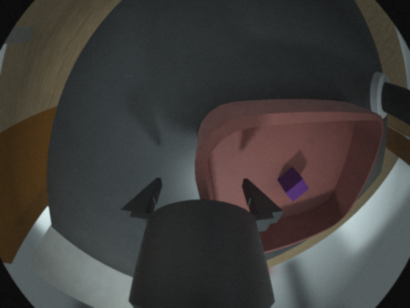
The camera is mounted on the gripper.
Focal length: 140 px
point [277, 184] camera range - 182 millimetres.
viewer distance to the cube located at [293, 184] - 152 millimetres.
real distance the bin located at [284, 149] to point [182, 63] - 149 millimetres.
